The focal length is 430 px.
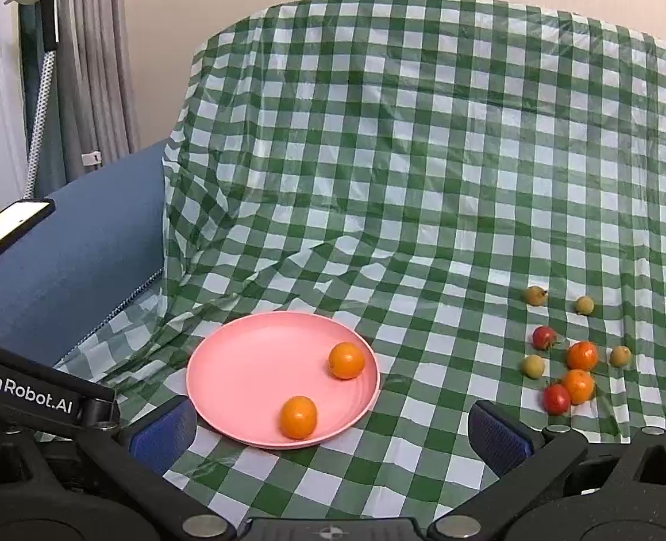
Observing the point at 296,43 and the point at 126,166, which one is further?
the point at 296,43

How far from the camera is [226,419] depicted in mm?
388

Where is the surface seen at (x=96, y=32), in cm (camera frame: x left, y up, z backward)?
(59.2, 61.5, -84.5)

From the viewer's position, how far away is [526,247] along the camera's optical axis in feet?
2.02

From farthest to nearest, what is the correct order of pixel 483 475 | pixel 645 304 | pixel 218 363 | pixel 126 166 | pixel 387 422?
1. pixel 126 166
2. pixel 645 304
3. pixel 218 363
4. pixel 387 422
5. pixel 483 475

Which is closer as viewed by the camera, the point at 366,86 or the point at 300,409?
the point at 300,409

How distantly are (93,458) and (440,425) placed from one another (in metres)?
0.38

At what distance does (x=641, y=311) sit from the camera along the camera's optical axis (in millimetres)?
501

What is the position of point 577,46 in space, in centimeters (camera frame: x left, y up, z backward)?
(-42.9, 40.6, -59.5)

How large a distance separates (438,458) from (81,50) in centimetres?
109.7

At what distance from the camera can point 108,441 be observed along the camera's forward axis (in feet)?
0.26

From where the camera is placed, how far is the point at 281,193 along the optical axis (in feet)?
2.37

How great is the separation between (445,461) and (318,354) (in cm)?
18.7

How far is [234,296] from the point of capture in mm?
565

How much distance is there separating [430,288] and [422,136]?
0.27 meters

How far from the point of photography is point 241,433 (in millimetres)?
375

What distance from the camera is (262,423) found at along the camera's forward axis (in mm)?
389
